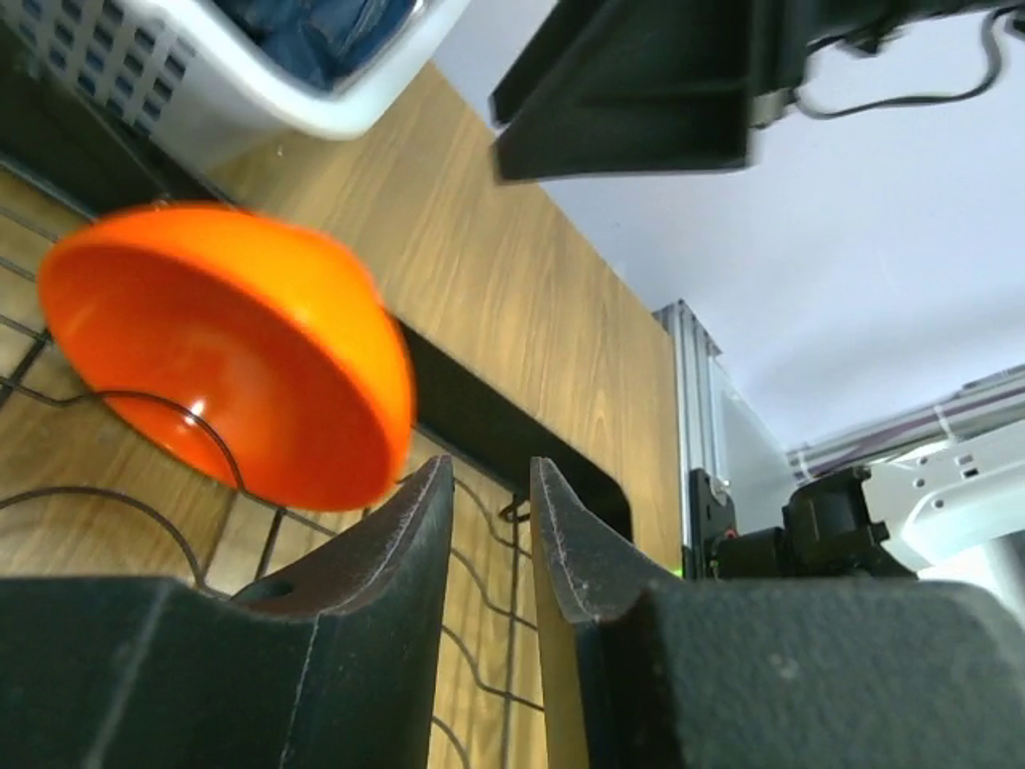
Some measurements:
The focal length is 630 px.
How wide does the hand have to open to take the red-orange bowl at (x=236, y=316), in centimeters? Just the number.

10.3

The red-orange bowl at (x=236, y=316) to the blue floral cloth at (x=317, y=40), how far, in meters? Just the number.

0.119

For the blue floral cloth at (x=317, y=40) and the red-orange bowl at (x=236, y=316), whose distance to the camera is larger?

blue floral cloth

